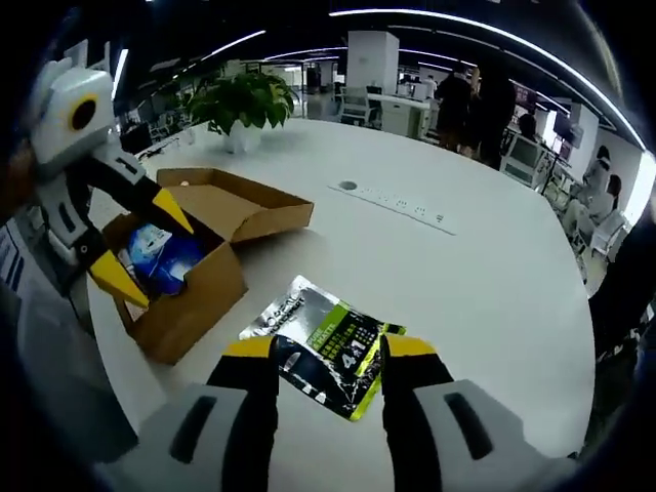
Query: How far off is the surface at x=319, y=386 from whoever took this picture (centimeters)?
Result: 18.5 centimeters
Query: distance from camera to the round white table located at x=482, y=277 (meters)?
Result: 0.286 meters
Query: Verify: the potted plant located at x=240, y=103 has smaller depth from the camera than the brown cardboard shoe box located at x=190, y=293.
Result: no
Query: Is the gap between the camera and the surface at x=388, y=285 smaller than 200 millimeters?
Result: no
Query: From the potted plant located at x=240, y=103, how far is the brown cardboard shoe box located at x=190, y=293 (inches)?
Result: 23.6 inches
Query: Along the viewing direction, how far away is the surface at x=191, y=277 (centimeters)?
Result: 18.2 centimeters
